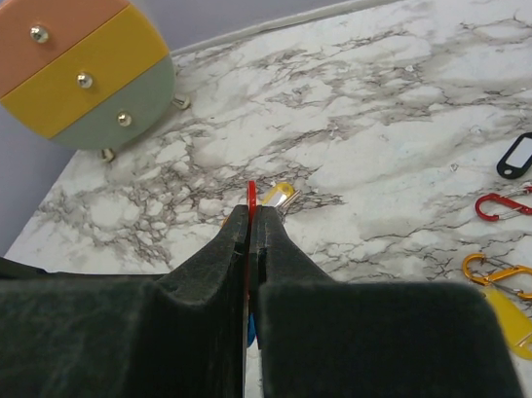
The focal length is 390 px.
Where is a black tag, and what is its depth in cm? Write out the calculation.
Position in the image: (526, 149)
Endpoints: (511, 147), (531, 162)
Apparent span = √((531 - 511)² + (162 - 147)²) = 25 px
True span ≈ 2.0 cm
Distance = focal length · true span / apparent span = 390 · 2.0 / 25 = 31.2 cm
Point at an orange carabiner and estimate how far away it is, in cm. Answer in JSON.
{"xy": [509, 271], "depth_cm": 26.9}
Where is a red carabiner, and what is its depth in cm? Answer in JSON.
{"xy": [491, 198], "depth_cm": 30.2}
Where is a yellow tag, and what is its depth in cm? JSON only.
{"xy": [526, 340], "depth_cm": 24.1}
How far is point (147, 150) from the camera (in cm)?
59.7
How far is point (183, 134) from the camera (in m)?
0.574
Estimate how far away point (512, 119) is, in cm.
34.2
